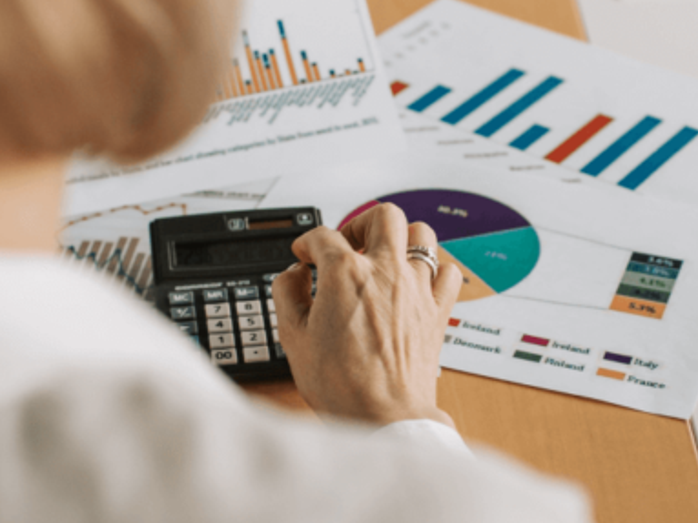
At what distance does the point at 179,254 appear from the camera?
2.89ft

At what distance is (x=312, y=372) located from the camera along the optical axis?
0.78 m

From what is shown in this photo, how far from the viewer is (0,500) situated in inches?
15.1

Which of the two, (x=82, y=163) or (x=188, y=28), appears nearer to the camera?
(x=188, y=28)

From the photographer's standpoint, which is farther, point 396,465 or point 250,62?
point 250,62

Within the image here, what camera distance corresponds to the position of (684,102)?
1.07 metres

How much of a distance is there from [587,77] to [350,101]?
207 mm

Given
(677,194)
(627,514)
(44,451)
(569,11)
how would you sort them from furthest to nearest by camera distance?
(569,11)
(677,194)
(627,514)
(44,451)

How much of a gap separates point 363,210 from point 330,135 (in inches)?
5.7

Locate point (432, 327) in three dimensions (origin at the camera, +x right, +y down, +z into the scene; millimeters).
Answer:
(52, 40, 799)

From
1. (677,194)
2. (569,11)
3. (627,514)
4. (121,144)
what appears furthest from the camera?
(569,11)

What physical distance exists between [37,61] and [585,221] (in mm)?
608

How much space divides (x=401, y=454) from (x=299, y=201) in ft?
1.88

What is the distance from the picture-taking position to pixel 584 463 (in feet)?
2.54

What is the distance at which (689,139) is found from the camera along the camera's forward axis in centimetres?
102

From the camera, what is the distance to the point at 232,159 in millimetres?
1020

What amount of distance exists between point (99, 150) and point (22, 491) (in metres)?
0.14

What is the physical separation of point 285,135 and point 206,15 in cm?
60

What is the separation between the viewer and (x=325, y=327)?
2.56 ft

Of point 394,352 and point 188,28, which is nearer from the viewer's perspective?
point 188,28

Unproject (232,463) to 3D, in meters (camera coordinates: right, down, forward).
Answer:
(-0.03, 0.06, 0.39)

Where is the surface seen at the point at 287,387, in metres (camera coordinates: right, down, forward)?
(-0.04, 0.08, 0.83)

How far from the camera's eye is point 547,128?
104 centimetres
